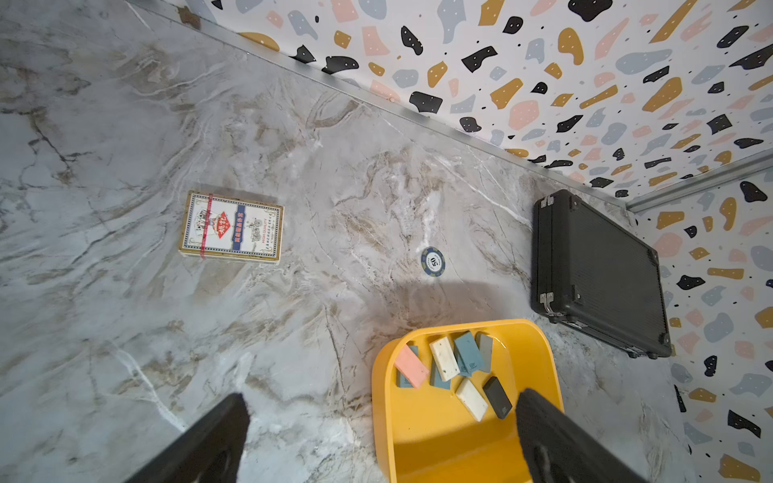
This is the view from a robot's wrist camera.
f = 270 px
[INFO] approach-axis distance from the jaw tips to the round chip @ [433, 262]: 10.8 in
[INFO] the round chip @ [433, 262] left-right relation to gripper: right
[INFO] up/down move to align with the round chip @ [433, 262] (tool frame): down: 3.9 in
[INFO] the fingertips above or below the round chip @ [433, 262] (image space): below
